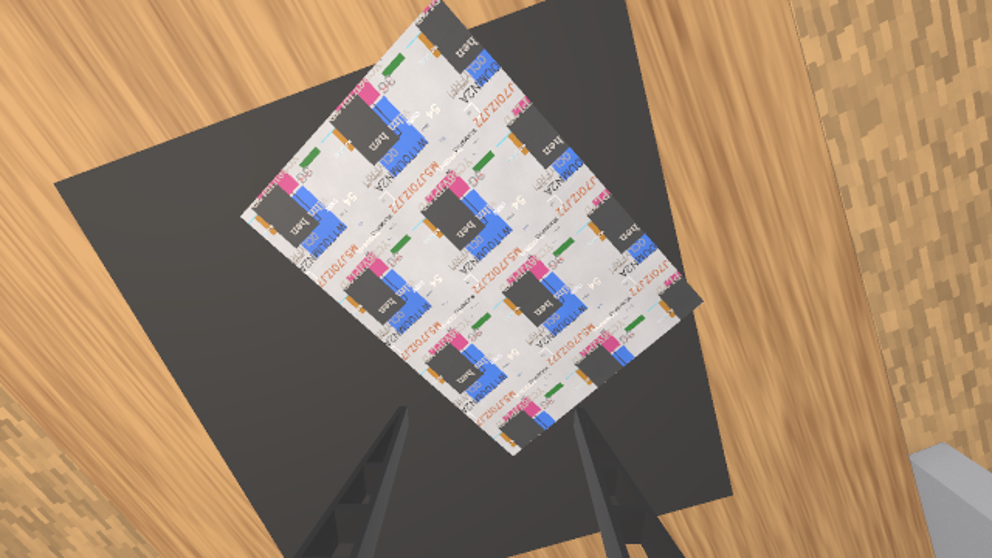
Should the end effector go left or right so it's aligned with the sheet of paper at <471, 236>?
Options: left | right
left
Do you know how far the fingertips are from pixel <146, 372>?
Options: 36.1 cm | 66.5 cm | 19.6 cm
36.1 cm
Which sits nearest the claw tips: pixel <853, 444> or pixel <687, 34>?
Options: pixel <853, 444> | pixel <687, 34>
pixel <687, 34>
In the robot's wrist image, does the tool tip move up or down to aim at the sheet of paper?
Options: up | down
up
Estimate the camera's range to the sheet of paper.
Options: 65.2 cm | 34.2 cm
34.2 cm
